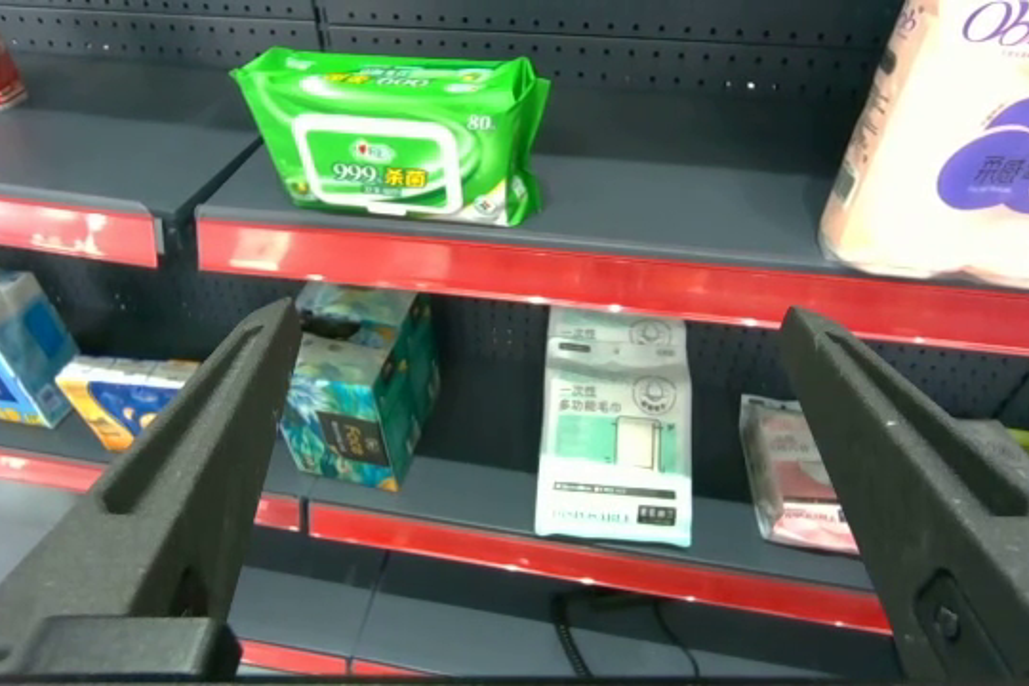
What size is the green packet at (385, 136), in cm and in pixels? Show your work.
Real size ≈ 17.7 cm
Edge pixels: (261, 131), (531, 142)
Apparent size = √((531 - 261)² + (142 - 131)²) = 270 px
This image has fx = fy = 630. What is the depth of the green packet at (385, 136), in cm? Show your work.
Distance from the camera = focal length × real size / apparent size = 630 × 17.7 / 270 = 41.3 cm
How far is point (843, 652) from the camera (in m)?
0.909
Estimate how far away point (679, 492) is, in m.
0.671
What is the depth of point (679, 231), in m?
0.438
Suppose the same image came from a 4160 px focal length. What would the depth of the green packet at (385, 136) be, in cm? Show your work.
Distance from the camera = focal length × real size / apparent size = 4160 × 17.7 / 270 = 272.7 cm
